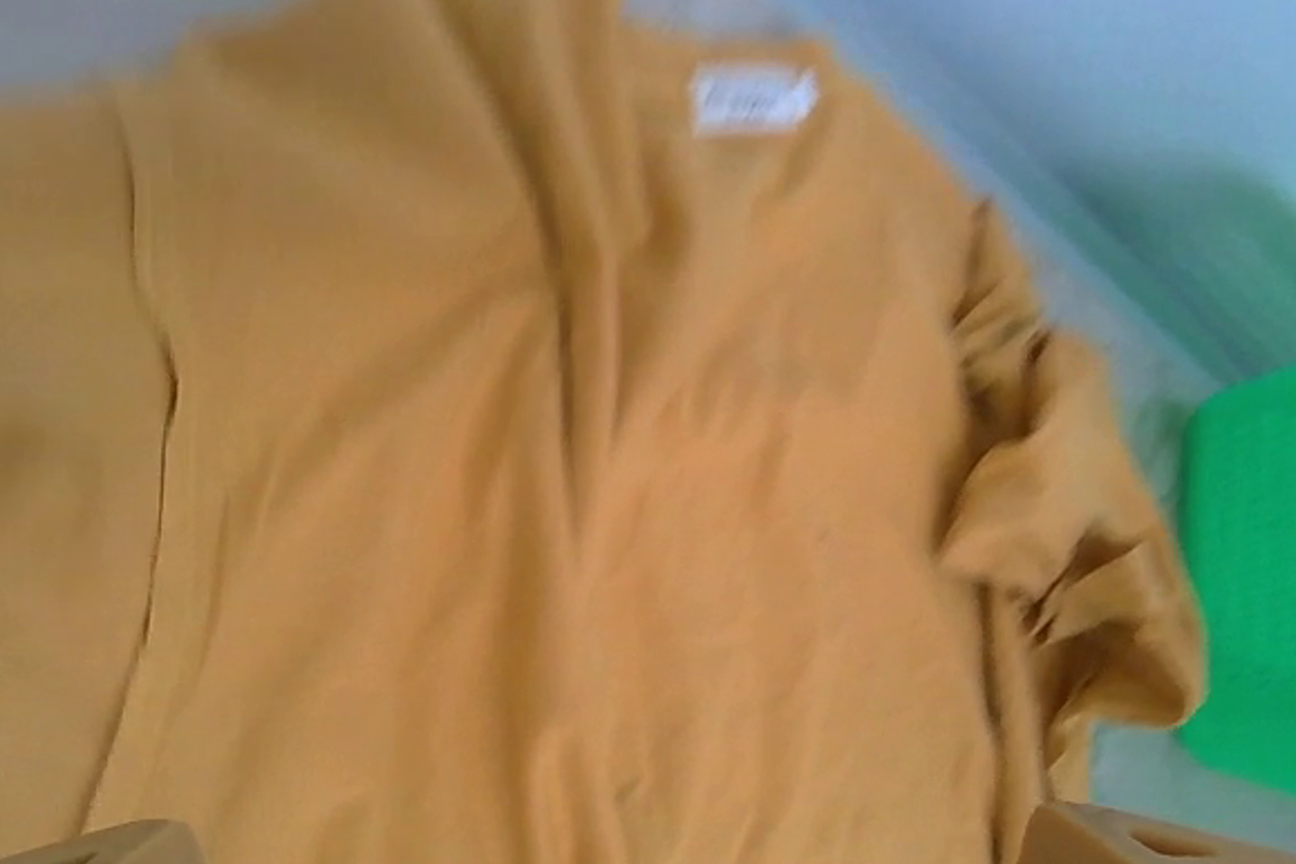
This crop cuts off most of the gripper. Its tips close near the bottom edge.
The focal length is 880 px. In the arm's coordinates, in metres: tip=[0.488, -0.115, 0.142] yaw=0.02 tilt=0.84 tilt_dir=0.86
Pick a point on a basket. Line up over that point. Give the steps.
Basket: pixel (1256, 607)
Where the gripper would land: (275, 748)
Gap right in the picture ≈ 0.427 m
Gap up in the picture ≈ 0.041 m
Picture right, in the arm's axes = (cos(yaw), sin(yaw)) = (cos(0.02), sin(0.02)) = (1.000, 0.020)
Picture up, in the arm's axes = (-sin(yaw), cos(yaw)) = (-0.020, 1.000)
Move = gap right × picture right + gap up × picture up = 0.427 × (1.000, 0.020) + 0.041 × (-0.020, 1.000) = (0.426, 0.050) m
Target = tip + move = (0.488, -0.115) + (0.426, 0.050) = (0.914, -0.065) m
Length of the move = √(0.426² + 0.050²) = 0.429 m
Lined up already (within 0.02 m)? 0.429 ≥ 0.02, so no
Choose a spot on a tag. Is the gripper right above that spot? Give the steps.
Tag: pixel (750, 97)
Where the gripper would land: (275, 748)
Gap right in the picture ≈ 0.138 m
Gap up in the picture ≈ 0.201 m
Picture right, in the arm's axes = (cos(yaw), sin(yaw)) = (cos(0.02), sin(0.02)) = (1.000, 0.020)
Picture up, in the arm's axes = (-sin(yaw), cos(yaw)) = (-0.020, 1.000)
Move = gap right × picture right + gap up × picture up = 0.138 × (1.000, 0.020) + 0.201 × (-0.020, 1.000) = (0.134, 0.204) m
Target = tip + move = (0.488, -0.115) + (0.134, 0.204) = (0.622, 0.089) m
Length of the move = √(0.134² + 0.204²) = 0.244 m
Lined up (within 0.02 m)? 0.244 ≥ 0.02, so no
